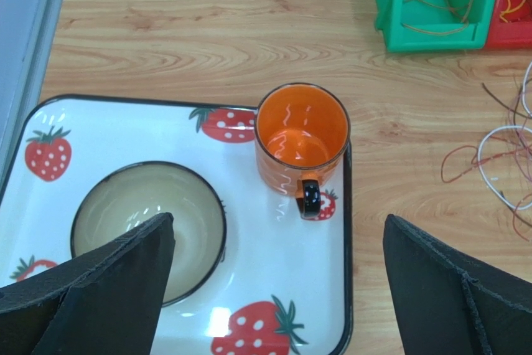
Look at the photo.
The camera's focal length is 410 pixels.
Compared with the orange mug, the jaws are further to the left in the image.
If the strawberry-print tray at (265, 317) were picked up and set down at the beige bowl at (149, 189), it would have traveled across the image to the left.
The vertical direction in the picture that takes the strawberry-print tray at (265, 317) to the beige bowl at (149, 189) is up.
Vertical direction in the photo, the orange mug to the strawberry-print tray at (265, 317): down.
